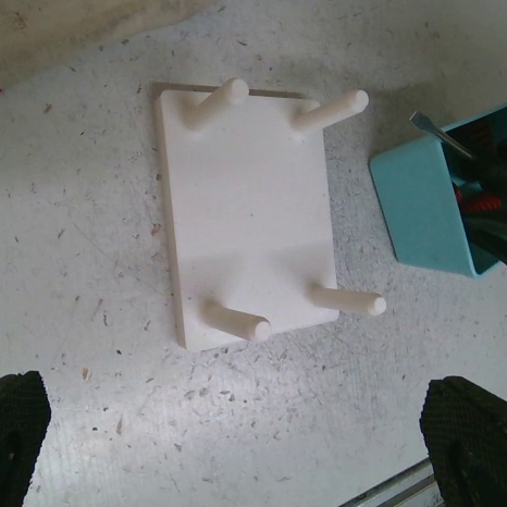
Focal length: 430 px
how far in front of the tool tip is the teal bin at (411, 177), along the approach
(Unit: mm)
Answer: 230 mm
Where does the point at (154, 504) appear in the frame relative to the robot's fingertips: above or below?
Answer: below
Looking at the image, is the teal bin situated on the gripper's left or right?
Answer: right
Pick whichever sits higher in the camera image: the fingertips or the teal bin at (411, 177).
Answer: the teal bin at (411, 177)
